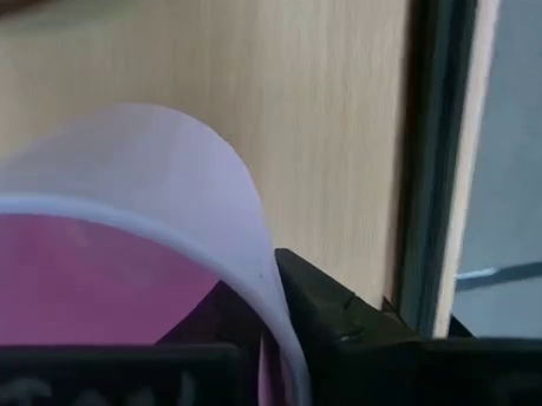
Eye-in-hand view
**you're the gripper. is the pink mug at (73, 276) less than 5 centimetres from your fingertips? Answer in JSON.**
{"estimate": false}

